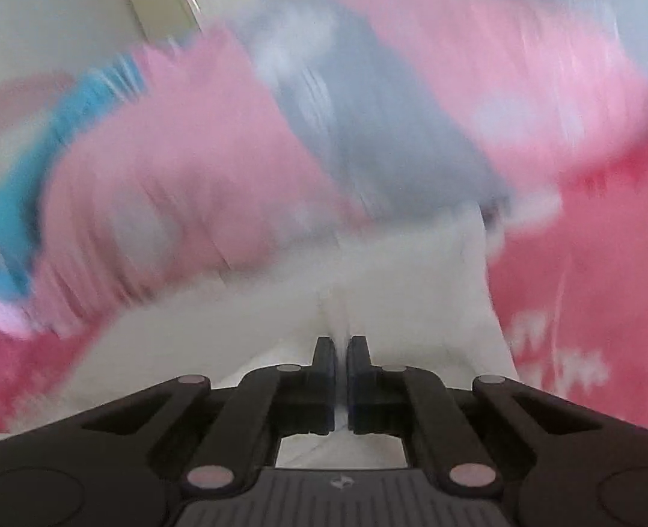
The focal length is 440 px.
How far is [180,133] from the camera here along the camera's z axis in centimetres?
46.5

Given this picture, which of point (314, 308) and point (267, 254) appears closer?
point (314, 308)

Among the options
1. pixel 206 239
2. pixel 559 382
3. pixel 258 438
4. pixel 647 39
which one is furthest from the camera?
pixel 206 239

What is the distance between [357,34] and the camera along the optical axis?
0.439m

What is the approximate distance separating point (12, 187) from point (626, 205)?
0.745m

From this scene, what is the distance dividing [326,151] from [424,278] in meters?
0.159

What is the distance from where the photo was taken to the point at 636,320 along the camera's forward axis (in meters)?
0.260

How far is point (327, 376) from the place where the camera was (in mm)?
105

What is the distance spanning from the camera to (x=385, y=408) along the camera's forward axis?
0.095 m

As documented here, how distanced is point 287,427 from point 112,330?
53.5 centimetres

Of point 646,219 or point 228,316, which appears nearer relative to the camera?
point 646,219

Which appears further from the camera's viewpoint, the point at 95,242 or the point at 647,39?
the point at 95,242

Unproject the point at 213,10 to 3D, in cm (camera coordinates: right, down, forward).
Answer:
(-58.0, -128.2, 199.8)

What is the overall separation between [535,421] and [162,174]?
1.558 feet

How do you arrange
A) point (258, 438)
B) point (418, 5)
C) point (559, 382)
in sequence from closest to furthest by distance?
point (258, 438) → point (559, 382) → point (418, 5)

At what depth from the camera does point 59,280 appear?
59.9 cm

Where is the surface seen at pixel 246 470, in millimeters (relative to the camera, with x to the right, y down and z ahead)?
(-12, 31, 62)

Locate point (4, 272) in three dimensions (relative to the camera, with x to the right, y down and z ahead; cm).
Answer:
(-50.5, 2.2, 58.2)

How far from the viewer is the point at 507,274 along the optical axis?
1.211 ft

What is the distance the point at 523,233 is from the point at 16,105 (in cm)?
166.5

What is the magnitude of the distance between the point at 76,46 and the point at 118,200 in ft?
5.745

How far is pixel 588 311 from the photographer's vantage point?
0.289 m

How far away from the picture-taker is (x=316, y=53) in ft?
1.436
